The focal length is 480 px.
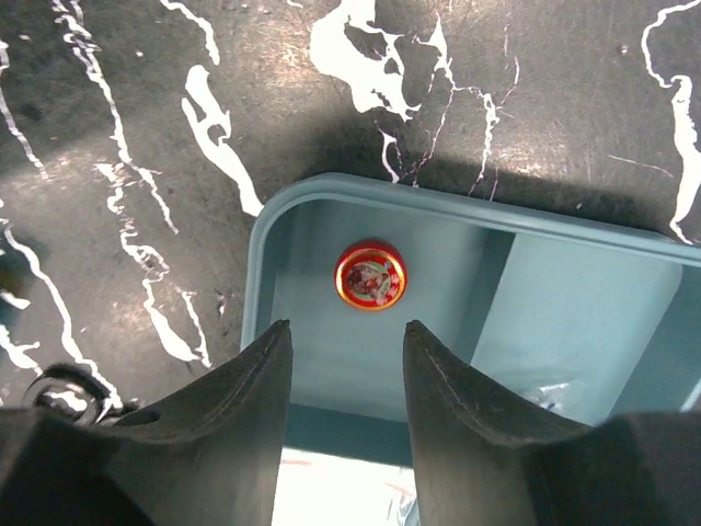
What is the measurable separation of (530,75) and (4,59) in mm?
165

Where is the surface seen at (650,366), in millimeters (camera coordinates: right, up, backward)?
(113, -39, -177)

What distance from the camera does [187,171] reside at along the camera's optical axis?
16.3 centimetres

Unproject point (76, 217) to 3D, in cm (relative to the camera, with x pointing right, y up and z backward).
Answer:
(-10.0, 1.7, -17.3)

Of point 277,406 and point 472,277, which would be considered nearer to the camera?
point 277,406

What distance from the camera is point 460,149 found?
156 mm

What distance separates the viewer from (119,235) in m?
0.175

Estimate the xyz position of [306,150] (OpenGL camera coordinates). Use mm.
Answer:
(-15, 37, -158)

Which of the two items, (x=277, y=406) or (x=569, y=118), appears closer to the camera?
(x=277, y=406)

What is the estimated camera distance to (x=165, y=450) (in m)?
0.047

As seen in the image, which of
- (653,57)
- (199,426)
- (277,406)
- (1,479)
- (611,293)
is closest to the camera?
(1,479)

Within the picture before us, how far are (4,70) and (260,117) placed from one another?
8.3 centimetres

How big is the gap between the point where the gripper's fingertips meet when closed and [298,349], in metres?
0.048

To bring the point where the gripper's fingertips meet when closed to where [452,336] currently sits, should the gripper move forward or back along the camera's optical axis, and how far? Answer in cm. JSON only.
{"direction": "forward", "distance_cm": 3.3}

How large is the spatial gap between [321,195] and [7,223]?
125 millimetres

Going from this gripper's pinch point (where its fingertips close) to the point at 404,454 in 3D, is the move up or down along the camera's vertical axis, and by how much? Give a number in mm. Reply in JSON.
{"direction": "down", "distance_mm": 58}

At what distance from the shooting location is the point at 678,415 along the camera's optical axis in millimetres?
34

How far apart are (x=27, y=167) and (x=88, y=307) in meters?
0.057

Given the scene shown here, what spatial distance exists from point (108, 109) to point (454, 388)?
140 mm

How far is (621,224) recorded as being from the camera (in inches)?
6.44

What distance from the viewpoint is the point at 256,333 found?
0.534ft

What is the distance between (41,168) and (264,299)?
3.60 inches

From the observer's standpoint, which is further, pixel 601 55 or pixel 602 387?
pixel 602 387

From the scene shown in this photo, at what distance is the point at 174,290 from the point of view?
0.603ft

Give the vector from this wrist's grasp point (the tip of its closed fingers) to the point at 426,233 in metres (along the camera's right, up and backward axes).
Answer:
(0.028, 0.031, -0.018)

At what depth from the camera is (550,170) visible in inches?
6.18

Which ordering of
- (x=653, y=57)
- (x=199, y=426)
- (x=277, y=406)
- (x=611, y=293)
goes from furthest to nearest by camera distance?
(x=611, y=293) > (x=653, y=57) > (x=277, y=406) > (x=199, y=426)
